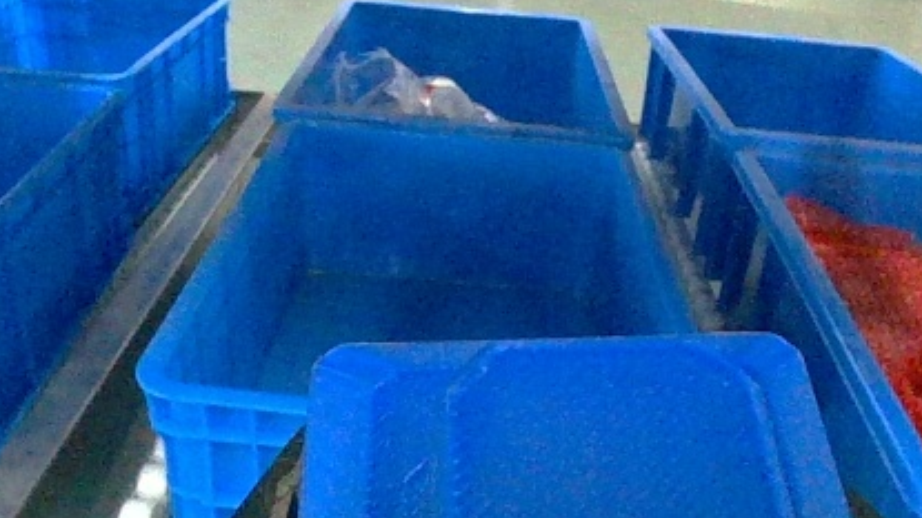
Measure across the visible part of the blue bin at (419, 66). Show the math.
Real size ≈ 33.9 cm
Endpoints: (307, 57), (614, 83)
Size in the image = √((614 − 307)² + (83 − 57)²) = 308 px
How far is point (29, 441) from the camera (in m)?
0.624
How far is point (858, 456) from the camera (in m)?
0.521
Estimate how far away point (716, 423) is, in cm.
7.4
